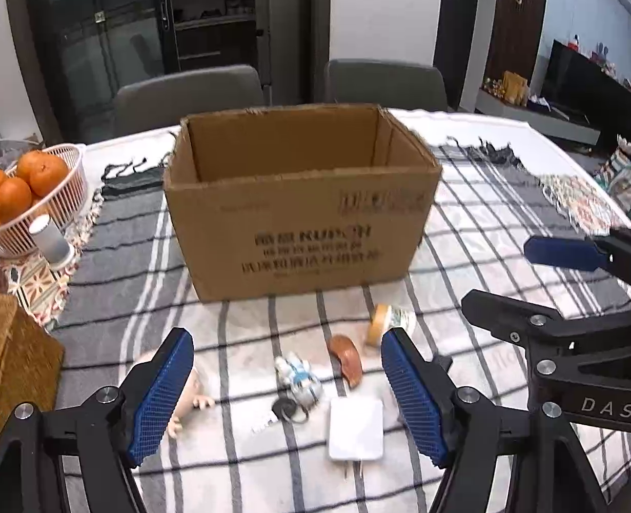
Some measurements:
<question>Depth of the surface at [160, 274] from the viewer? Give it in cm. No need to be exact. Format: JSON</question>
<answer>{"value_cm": 35}</answer>
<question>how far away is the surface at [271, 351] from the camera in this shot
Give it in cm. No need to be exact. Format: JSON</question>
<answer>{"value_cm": 29}</answer>
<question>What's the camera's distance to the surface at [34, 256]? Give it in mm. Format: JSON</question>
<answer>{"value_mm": 348}</answer>
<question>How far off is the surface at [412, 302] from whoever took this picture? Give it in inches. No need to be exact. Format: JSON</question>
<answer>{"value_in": 13}</answer>
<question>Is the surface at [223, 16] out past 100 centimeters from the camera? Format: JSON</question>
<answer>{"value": true}</answer>
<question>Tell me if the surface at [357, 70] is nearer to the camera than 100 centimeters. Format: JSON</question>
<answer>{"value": true}</answer>
